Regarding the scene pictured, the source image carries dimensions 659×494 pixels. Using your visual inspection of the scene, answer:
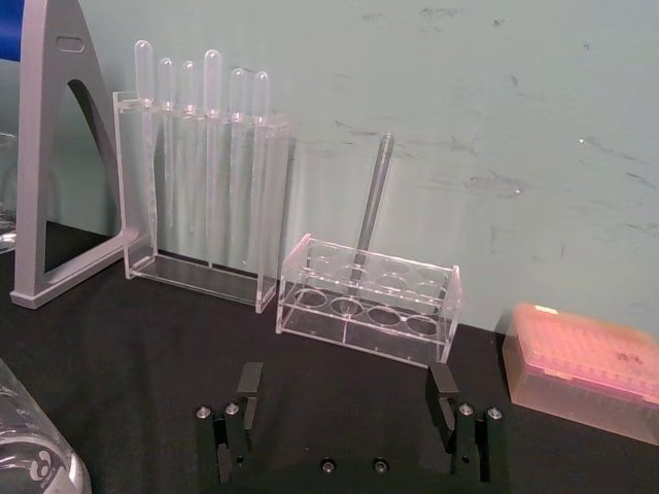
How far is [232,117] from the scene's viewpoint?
0.358 metres

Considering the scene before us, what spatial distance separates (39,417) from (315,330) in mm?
230

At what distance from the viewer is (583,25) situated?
0.308 metres

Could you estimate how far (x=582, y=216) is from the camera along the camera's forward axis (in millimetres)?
361

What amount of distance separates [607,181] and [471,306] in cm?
16.8

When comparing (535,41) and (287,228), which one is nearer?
(535,41)

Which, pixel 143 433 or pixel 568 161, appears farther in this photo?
pixel 568 161

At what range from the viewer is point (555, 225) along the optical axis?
37.0 cm

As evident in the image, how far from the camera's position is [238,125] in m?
0.360

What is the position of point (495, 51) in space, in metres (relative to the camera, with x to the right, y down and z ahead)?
(0.139, -0.161, 0.330)

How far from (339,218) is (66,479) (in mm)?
305

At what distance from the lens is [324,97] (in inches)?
14.98

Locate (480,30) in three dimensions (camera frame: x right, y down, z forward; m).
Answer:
(0.125, -0.177, 0.327)

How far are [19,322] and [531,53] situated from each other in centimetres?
48.1

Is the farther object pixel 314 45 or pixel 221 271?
pixel 221 271

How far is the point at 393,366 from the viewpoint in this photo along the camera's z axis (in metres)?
0.355

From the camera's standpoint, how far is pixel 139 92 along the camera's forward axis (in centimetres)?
36.7

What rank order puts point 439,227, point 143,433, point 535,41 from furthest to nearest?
point 439,227
point 535,41
point 143,433

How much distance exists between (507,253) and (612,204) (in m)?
0.096

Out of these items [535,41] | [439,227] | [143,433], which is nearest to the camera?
[143,433]

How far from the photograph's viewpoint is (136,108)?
0.367m

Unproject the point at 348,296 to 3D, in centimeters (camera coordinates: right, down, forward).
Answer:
(2.2, 5.1, 41.8)

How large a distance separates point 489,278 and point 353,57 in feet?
0.817
